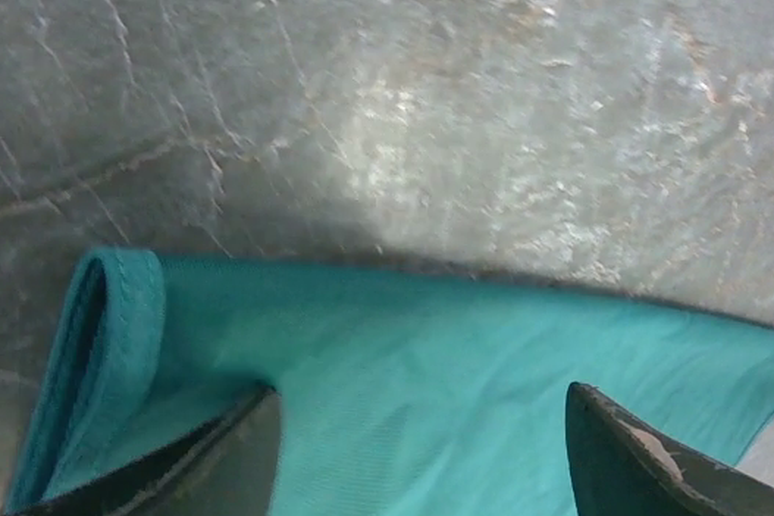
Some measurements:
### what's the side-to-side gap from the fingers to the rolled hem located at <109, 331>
2.1 inches to the left

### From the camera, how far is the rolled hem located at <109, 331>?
4.3 inches

